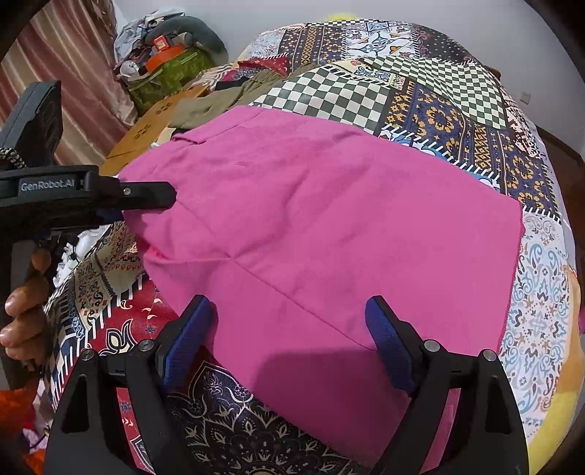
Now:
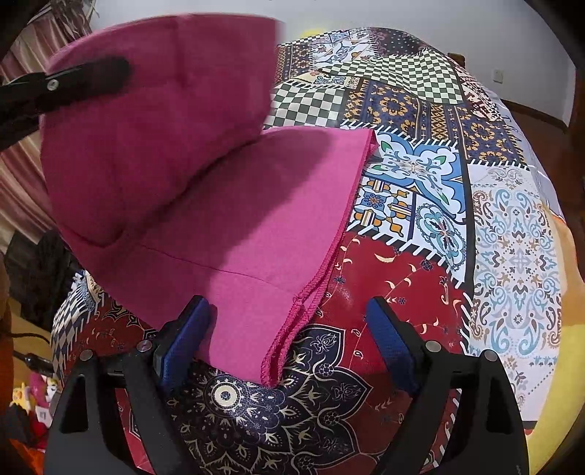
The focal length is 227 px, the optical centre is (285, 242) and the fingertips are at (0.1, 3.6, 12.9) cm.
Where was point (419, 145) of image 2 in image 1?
[461, 170]
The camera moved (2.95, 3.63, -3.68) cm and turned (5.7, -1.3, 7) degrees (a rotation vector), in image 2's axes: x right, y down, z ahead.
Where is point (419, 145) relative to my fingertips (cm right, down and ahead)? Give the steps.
Same point in image 1: (461, 170)
Lens distortion: too large to triangulate
Estimated depth ≈ 24.5 cm
Right of the camera ≈ 17.8 cm
Down from the camera ≈ -13.0 cm
From the fingertips = (right, down, depth) - fingertips = (17.8, -13.0, 24.5) - (0.1, 3.6, 12.9) = (17.7, -16.6, 11.6) cm
Between the fingers? no
